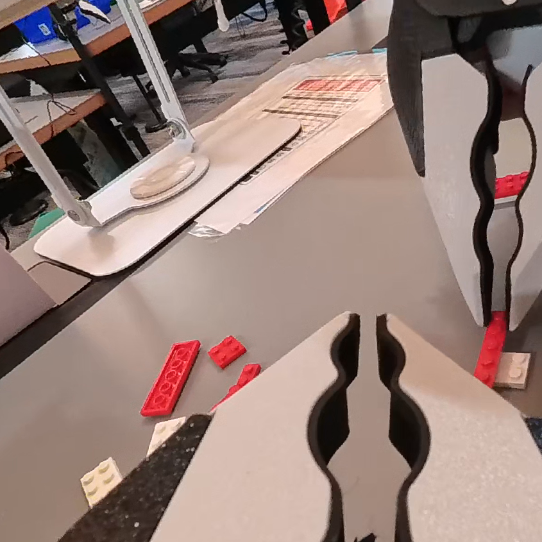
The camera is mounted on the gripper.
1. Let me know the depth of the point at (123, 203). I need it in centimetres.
50.4 cm
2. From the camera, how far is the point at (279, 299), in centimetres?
30.0 cm
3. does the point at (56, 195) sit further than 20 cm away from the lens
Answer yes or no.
yes
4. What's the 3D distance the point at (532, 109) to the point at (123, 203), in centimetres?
38.9 cm
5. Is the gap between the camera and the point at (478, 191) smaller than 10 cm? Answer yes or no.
no
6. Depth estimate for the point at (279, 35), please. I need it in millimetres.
4557 mm
